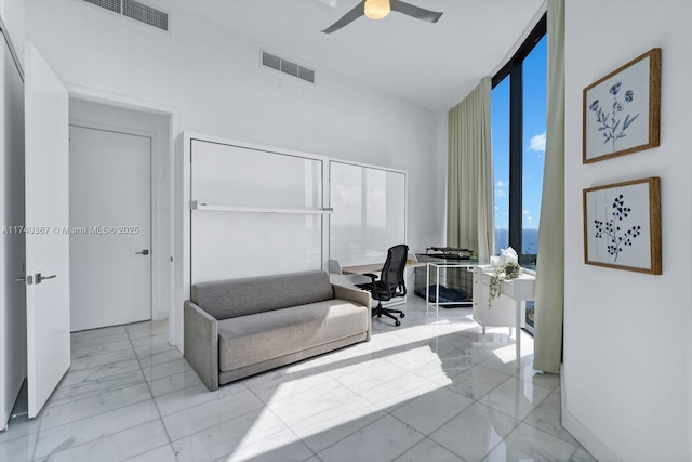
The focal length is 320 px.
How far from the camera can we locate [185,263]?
3092 millimetres

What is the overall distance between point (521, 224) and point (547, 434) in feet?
8.91

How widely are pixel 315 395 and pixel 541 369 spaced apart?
1960 millimetres

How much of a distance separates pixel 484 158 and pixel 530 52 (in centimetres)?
144

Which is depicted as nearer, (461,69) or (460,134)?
(461,69)

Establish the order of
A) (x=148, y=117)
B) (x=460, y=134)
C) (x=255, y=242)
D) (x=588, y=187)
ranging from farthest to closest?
(x=460, y=134), (x=148, y=117), (x=255, y=242), (x=588, y=187)

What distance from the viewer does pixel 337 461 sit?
1.76 metres

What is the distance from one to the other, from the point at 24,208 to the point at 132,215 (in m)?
1.68

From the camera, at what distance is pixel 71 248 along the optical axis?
3.79 metres

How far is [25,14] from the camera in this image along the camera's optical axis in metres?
2.62

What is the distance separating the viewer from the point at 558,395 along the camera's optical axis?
96.9 inches

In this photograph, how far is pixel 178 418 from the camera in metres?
2.15

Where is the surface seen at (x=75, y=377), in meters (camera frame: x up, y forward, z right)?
(-1.21, 2.68, -2.24)

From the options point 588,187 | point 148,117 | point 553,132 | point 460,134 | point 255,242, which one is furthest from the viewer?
point 460,134

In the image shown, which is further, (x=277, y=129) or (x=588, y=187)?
(x=277, y=129)

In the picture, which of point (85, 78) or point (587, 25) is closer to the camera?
point (587, 25)

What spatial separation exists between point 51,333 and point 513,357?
153 inches

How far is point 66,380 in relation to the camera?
103 inches

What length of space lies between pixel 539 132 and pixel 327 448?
3816 mm

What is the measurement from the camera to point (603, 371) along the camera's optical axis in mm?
1738

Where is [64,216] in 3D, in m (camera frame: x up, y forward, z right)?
(0.11, 2.61, -2.27)

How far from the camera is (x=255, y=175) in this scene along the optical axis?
11.6 feet

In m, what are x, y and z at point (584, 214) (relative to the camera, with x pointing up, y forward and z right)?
(0.09, 1.84, 1.36)
